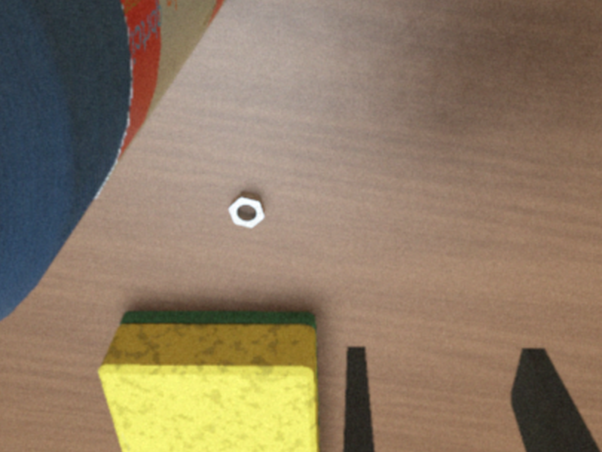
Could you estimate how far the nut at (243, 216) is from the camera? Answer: 19.1 cm
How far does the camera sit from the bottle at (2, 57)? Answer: 4.2 cm
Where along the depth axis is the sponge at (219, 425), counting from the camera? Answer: 20.9 cm
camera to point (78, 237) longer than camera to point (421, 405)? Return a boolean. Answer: False
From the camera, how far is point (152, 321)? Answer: 21.5 cm
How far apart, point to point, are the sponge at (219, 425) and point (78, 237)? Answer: 8.1 cm
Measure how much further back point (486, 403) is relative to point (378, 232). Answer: 4.4 cm
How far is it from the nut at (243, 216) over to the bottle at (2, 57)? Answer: 15.0 cm
